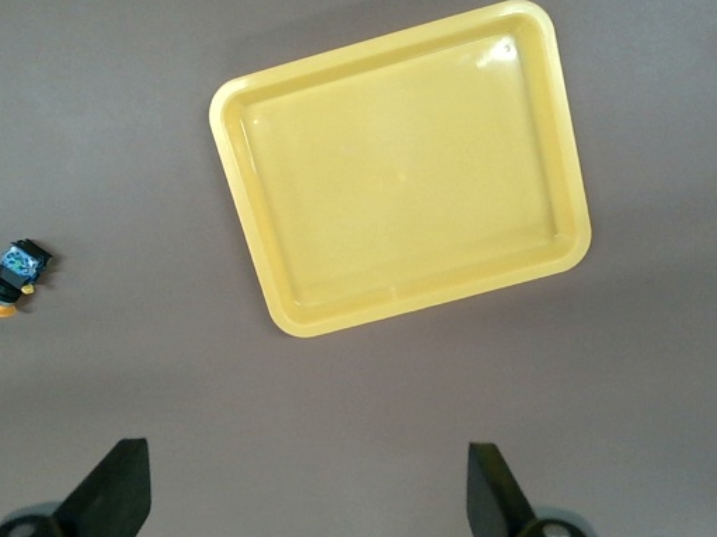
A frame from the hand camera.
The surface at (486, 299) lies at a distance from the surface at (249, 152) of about 29.0 centimetres.
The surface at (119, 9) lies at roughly 51.4 centimetres from the camera.
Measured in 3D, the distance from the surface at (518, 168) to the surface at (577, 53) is 12.3 centimetres.
